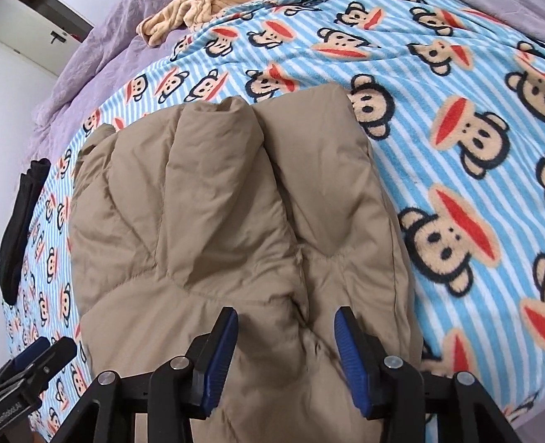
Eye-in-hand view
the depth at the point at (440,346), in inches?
5.4 in, roughly.
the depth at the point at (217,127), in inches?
5.7 in, roughly.
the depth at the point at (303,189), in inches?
6.0 in, roughly.
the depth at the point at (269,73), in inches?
11.0 in, roughly.
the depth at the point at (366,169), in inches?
5.3 in, roughly.
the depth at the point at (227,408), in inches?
4.1 in, roughly.
